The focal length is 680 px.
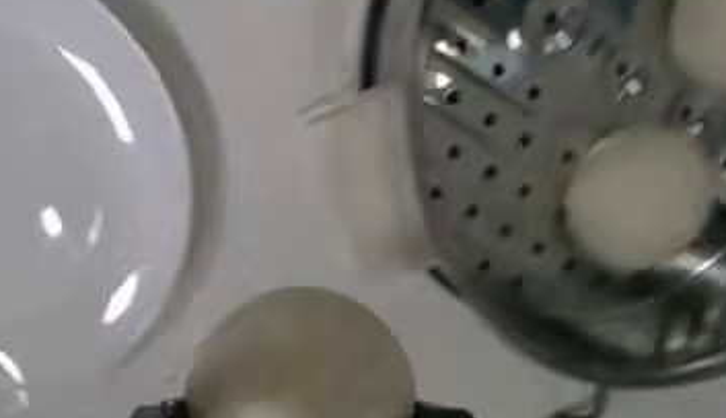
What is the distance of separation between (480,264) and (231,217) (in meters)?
0.189

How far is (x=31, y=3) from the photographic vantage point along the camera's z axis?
0.398m

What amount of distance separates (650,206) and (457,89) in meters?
0.116

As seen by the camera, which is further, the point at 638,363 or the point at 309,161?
the point at 309,161

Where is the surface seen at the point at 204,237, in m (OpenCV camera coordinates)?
(-0.117, 0.021, 0.489)

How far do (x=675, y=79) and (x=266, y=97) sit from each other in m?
0.248

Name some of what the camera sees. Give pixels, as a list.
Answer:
- baozi (297, 384)

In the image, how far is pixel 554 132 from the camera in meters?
0.387

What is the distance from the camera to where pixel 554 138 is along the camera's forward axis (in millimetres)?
388

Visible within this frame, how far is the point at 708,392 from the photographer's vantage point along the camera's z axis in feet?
2.262

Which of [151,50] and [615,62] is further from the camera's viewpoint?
[151,50]

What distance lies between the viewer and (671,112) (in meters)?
0.405

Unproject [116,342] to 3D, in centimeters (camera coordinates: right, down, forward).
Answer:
(-17.9, 9.6, 46.9)

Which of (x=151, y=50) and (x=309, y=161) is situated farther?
(x=309, y=161)

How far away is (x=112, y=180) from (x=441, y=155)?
22.4cm

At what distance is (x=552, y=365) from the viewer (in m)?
0.336

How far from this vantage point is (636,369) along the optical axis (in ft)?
1.181

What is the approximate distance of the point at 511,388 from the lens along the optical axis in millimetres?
616
